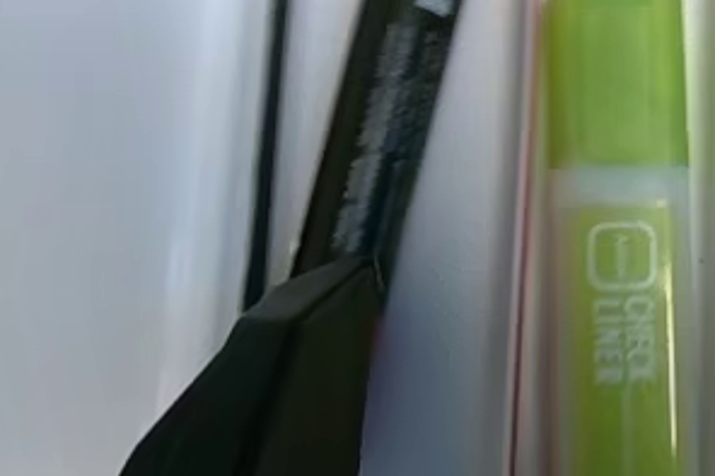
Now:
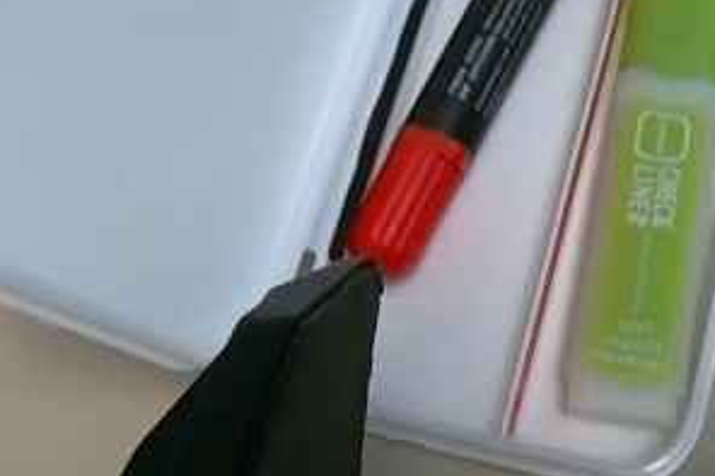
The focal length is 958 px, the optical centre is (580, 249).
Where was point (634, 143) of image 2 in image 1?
[587, 270]
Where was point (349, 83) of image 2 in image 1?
[201, 251]
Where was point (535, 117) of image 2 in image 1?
[452, 231]
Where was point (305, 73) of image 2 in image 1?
[138, 267]
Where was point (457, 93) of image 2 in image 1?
[346, 245]
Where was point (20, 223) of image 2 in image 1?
out of view
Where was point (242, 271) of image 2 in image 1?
out of view
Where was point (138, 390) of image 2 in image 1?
out of view
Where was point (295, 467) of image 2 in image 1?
on the gripper
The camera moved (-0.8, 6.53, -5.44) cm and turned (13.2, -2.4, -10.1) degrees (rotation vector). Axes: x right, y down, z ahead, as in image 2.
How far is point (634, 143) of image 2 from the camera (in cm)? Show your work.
Same point in image 1: (587, 270)
Lens distortion: small
Without the rotation = (587, 270) rotated by (-13.2, 2.4, 10.1) degrees = (604, 500)
Shift in y = 500 - 143 = 357 px
Pixels from centre = 500 - 249 = 251 px
Depth = (focal length · move down - pixels from centre · move ahead) / shift = (958 · 6.53 - 251 · (-5.44)) / 357 = (6255.74 - (-1365.44)) / 357 = 7621.18 / 357 = 21.3 cm
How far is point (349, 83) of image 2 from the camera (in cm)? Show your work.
Same point in image 1: (201, 251)
Lens distortion: small
Without the rotation = (201, 251) rotated by (-13.2, 2.4, 10.1) degrees = (226, 408)
Shift in y = 408 - 83 = 325 px
Pixels from centre = 408 - 249 = 159 px
Depth = (focal length · move down - pixels from centre · move ahead) / shift = (958 · 6.53 - 159 · (-5.44)) / 325 = (6255.74 - (-864.96)) / 325 = 7120.7 / 325 = 21.9 cm
